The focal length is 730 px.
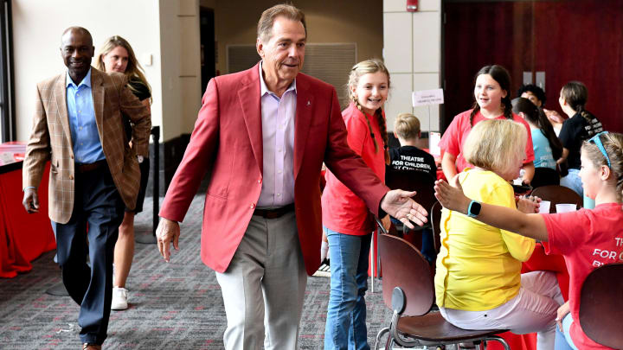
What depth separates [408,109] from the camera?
927 centimetres

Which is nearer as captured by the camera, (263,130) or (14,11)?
(263,130)

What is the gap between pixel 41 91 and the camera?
3.79 meters

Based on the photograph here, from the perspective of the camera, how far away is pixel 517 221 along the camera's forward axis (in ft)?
7.50

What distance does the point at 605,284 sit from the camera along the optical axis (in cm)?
237

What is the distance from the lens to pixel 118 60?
4.92 metres

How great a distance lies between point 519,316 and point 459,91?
26.3ft

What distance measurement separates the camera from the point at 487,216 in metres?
2.20

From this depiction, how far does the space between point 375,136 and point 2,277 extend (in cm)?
348

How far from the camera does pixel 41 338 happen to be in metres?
4.20

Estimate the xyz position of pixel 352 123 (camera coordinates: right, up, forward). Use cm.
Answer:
(19, 24, 340)

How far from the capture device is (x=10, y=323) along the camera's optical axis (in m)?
4.49

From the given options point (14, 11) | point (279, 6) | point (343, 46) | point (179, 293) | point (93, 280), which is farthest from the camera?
point (343, 46)

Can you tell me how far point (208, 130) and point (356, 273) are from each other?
1213 millimetres

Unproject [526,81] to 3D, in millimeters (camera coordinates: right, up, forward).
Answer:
(3043, 1322, 10383)

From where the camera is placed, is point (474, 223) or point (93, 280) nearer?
point (474, 223)

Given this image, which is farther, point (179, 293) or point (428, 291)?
point (179, 293)

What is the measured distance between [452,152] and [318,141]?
1.86 metres

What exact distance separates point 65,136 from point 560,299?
98.6 inches

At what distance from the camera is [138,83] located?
5.05 metres

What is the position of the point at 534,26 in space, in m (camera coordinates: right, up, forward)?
(3.14, 2.10, 10.34)

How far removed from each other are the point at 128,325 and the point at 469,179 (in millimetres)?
2561

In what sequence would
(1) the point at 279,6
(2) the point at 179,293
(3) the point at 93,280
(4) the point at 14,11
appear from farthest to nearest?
(4) the point at 14,11, (2) the point at 179,293, (3) the point at 93,280, (1) the point at 279,6
